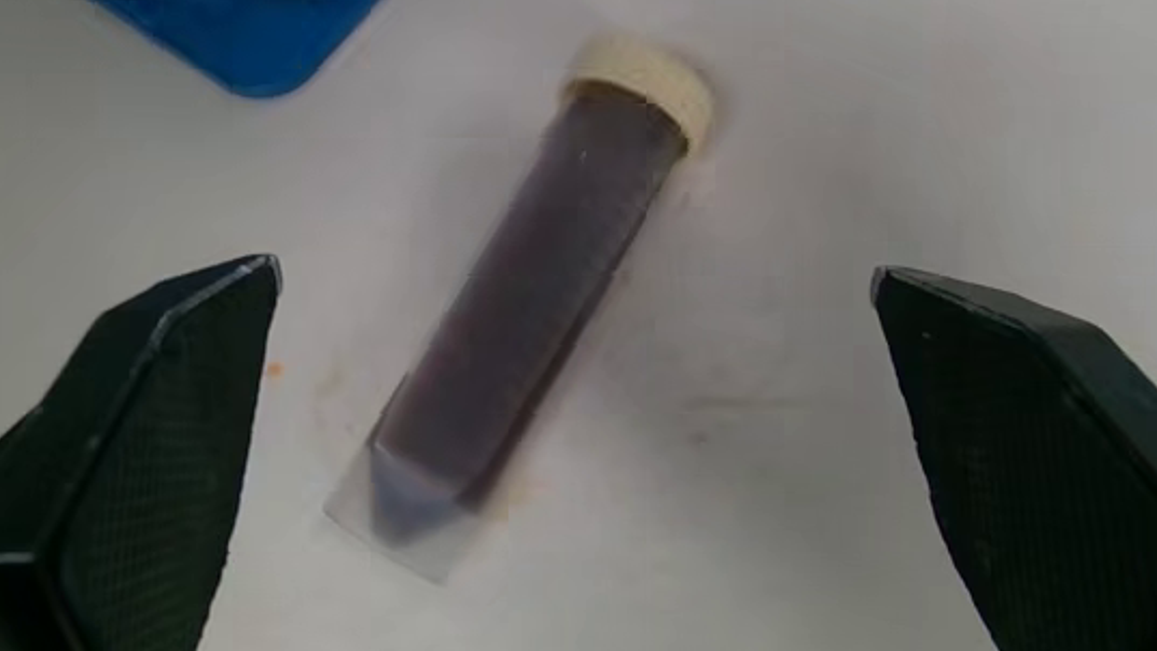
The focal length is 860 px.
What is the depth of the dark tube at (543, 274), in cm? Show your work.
Real span: about 13.0 cm
Edge pixels: (388, 552), (669, 52)
Span in pixels = sqrt((669 - 388)^2 + (552 - 52)^2) = 574 px
Distance from the camera = focal length * real span / span in pixels = 860 * 13.0 / 574 = 19.5 cm
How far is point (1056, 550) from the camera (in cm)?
6.9
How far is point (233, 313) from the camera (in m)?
0.09
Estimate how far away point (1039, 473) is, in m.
0.07
